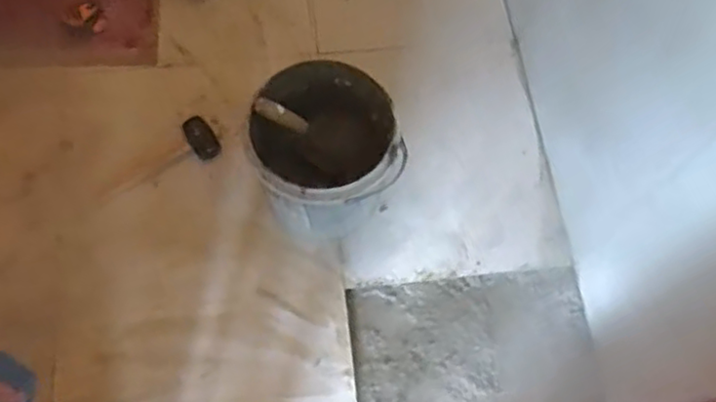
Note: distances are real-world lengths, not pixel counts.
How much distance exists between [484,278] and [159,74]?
0.89 m

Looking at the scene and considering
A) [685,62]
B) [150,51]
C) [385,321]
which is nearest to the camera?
[685,62]

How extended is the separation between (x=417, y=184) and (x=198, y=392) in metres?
0.65

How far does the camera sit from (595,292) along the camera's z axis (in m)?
1.47

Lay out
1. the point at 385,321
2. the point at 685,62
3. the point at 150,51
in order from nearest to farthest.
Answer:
the point at 685,62 < the point at 385,321 < the point at 150,51

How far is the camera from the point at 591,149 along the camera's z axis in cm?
150.4

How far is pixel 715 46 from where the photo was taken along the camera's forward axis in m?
1.27

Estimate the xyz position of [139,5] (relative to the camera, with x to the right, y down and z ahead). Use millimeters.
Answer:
(-551, -494, 1720)

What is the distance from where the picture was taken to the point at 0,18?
172.9 cm

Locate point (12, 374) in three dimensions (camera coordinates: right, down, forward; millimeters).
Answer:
(-348, 174, 684)

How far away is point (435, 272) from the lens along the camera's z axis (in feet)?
4.83

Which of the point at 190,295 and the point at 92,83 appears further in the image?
the point at 92,83

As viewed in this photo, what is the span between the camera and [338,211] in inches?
53.77

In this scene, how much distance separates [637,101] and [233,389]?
1.02m

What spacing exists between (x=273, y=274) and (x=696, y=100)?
0.91 m

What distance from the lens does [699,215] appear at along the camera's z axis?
1.30 meters

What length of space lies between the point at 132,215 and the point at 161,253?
0.11m

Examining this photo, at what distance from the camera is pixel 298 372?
1386mm

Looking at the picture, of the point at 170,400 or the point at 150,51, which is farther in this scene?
the point at 150,51

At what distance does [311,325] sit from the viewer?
1.42 m

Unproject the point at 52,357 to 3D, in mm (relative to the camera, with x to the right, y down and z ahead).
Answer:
(-612, 313, 1360)

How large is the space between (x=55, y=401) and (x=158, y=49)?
32.19 inches

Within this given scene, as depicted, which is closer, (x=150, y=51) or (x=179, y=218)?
(x=179, y=218)
